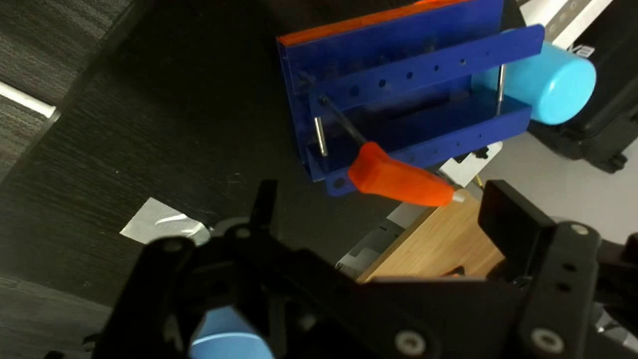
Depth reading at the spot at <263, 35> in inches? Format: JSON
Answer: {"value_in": 11.2}
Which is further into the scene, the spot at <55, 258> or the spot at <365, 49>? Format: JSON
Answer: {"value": "spot at <55, 258>"}
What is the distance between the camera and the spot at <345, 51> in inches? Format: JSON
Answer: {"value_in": 10.7}
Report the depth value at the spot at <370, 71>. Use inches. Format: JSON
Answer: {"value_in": 10.2}
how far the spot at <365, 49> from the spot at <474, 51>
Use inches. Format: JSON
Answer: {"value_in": 3.3}
